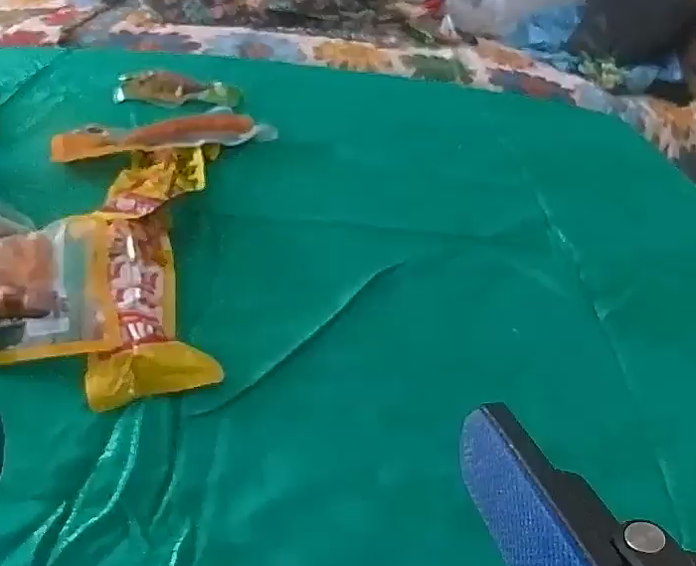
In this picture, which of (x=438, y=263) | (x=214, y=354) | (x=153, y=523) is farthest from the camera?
(x=438, y=263)

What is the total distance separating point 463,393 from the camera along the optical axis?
293mm

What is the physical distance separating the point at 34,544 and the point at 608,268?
38.2cm

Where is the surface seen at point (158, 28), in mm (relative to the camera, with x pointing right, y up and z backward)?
(-316, 440, -956)

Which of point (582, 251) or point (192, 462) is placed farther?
point (582, 251)

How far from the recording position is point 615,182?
1.755 feet

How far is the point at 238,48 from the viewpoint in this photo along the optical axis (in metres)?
0.910

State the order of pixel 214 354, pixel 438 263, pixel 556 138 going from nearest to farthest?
pixel 214 354 → pixel 438 263 → pixel 556 138

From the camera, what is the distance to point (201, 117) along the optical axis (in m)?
0.449

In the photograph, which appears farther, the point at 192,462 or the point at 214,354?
the point at 214,354

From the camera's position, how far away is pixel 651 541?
7.5cm

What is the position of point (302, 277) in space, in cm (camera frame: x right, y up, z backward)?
(-2.5, 0.3, -34.5)

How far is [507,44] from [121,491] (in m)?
1.229

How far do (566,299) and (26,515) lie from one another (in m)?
0.317

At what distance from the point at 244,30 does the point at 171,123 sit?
632 millimetres

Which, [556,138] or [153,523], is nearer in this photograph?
[153,523]

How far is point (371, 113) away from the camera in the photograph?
1.845ft

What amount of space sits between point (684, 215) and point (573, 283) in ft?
0.710

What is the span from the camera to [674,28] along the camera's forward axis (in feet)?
3.597

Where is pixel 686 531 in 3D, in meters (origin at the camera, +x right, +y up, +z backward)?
(0.164, -0.116, -0.240)

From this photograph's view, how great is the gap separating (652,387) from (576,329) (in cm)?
5.9

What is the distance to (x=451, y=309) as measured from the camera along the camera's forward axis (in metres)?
0.343

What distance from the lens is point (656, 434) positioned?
0.288m
